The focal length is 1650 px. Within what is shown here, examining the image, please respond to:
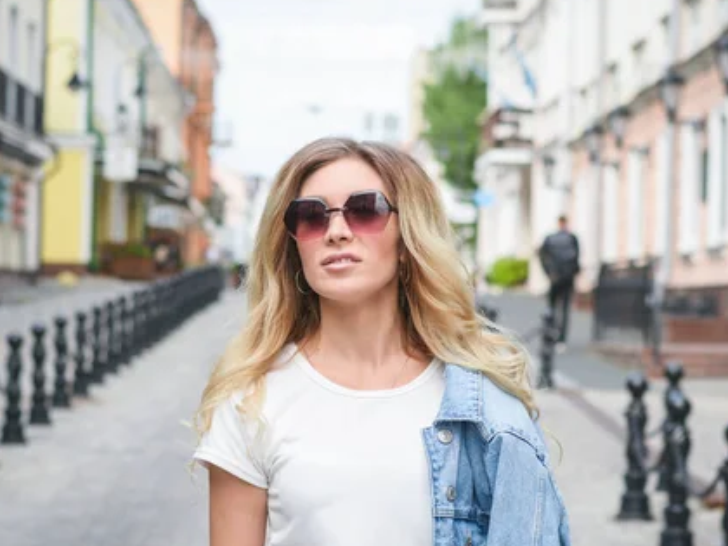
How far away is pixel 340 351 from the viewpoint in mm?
2888

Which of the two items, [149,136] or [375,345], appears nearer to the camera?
[375,345]

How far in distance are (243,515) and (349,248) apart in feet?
1.61

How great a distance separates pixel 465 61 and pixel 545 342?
5405 centimetres

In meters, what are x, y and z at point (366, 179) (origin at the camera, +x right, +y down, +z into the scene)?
(0.00, -0.16, 2.87)

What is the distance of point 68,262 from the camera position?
44867 mm

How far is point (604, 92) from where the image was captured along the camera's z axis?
33.6 m

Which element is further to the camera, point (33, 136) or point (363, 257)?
point (33, 136)

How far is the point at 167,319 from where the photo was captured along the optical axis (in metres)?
24.9

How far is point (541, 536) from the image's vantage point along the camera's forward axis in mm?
2626

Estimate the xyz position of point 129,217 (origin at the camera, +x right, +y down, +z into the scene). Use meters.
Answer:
(-8.14, -1.92, 57.32)

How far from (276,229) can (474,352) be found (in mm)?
436

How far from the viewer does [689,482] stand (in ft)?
26.9

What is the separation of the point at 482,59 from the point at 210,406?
2711 inches

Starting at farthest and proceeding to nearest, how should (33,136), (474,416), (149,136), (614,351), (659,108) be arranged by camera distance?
(149,136)
(33,136)
(659,108)
(614,351)
(474,416)

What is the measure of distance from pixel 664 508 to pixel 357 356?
5756mm

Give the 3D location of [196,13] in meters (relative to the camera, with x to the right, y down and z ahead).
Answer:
(-7.90, -12.28, 78.10)

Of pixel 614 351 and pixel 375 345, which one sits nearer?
pixel 375 345

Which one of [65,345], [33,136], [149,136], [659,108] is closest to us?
[65,345]

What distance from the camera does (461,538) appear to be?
2673 mm

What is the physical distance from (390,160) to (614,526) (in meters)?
6.53

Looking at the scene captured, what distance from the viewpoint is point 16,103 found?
35.6m

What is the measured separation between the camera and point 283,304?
298 centimetres
